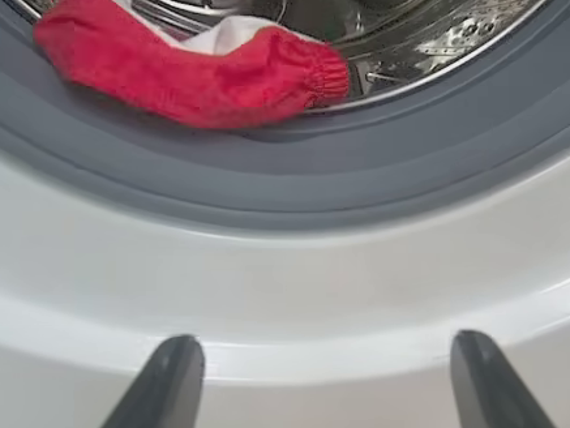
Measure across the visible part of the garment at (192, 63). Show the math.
Real size ~ 12.8 cm
Opposite edges: (38, 21), (334, 102)
Apparent size = sqrt((334 - 38)**2 + (102 - 21)**2) = 307 px
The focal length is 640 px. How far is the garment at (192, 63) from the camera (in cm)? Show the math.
Distance = focal length * real size / apparent size = 640 * 12.8 / 307 = 26.7 cm
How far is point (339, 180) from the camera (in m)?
0.261
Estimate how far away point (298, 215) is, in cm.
27.1
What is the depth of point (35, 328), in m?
0.282
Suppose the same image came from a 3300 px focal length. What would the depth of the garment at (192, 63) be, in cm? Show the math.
Distance = focal length * real size / apparent size = 3300 * 12.8 / 307 = 137.6 cm
